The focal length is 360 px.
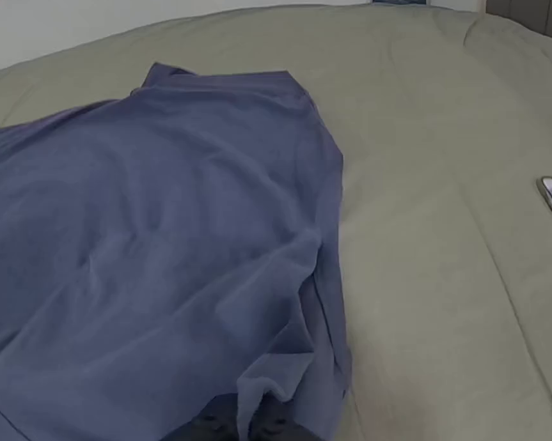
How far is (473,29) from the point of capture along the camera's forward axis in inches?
25.97

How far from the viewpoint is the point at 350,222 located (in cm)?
28.0

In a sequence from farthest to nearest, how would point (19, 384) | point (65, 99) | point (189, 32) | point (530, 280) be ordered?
point (189, 32) → point (65, 99) → point (530, 280) → point (19, 384)

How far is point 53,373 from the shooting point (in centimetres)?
18.0

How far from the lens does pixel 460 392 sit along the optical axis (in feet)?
0.590

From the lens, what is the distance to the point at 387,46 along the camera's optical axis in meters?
0.563

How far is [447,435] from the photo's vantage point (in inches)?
6.43

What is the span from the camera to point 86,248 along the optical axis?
0.254 meters

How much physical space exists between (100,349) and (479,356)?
235mm

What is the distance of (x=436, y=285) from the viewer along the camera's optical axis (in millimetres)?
235

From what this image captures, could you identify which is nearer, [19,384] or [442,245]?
[19,384]

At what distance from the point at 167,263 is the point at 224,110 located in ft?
0.567

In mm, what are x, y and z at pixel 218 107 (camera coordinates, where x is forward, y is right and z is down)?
(348, -56, -113)

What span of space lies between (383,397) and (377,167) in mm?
209

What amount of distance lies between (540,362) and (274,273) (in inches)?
7.32

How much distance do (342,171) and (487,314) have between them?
162 mm

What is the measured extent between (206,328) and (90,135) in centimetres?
25.5

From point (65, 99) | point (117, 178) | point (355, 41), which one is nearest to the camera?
point (117, 178)

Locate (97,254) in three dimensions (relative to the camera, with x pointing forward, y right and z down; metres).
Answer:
(0.249, -0.133, 0.024)

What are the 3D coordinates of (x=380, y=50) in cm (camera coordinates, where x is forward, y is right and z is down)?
(55.1, 17.6, -28.3)

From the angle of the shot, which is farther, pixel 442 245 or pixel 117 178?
pixel 117 178

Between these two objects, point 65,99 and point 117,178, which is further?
point 65,99

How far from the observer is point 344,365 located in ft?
0.633
